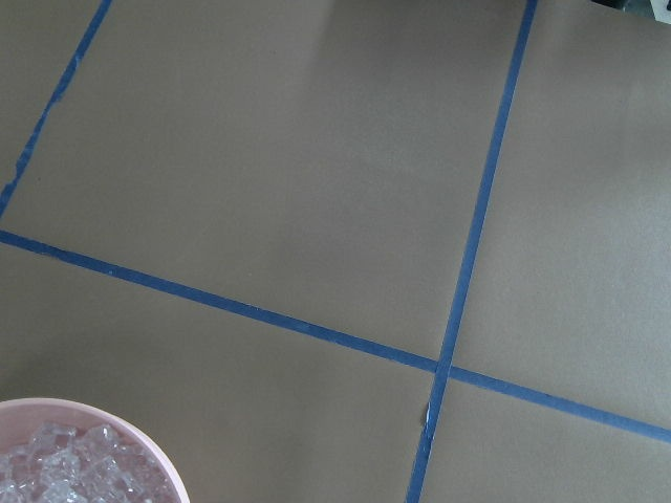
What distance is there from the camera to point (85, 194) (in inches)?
16.64

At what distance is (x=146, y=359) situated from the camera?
39.0 centimetres

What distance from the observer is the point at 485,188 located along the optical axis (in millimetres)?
441

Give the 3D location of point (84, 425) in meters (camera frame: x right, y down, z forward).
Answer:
(-0.172, 0.120, 0.330)

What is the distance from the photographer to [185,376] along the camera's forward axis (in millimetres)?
388

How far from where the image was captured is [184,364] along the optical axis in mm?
391

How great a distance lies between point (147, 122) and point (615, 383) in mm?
467

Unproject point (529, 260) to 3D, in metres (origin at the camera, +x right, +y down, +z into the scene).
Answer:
(0.170, 0.009, 0.426)

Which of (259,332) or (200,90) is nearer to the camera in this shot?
(259,332)

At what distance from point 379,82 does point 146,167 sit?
229 mm

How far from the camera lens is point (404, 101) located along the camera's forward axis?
18.10 inches

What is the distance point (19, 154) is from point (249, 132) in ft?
0.667

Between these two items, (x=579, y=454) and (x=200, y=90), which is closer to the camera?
(x=579, y=454)

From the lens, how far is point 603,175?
44.9 centimetres

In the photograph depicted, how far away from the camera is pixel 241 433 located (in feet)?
1.245

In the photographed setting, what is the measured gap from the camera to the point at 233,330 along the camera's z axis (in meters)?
0.399

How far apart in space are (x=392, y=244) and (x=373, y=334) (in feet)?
0.263

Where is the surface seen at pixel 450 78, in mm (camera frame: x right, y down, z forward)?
(110, -166, 469)

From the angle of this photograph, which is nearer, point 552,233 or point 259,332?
point 259,332

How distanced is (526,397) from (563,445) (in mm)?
46

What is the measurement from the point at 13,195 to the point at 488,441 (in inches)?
17.71
